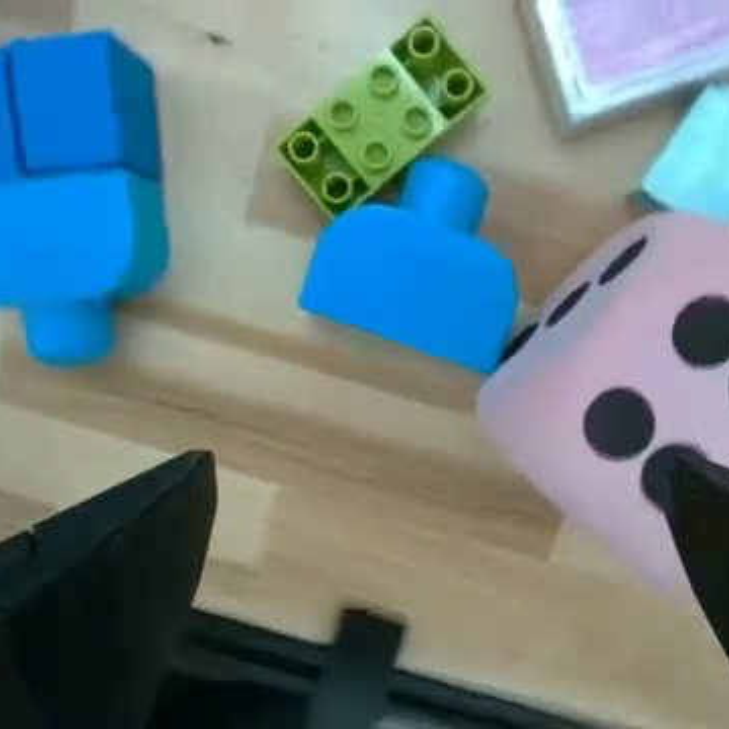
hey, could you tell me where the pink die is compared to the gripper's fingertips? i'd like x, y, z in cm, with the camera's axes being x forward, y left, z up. (4.2, -6.2, 1.2)
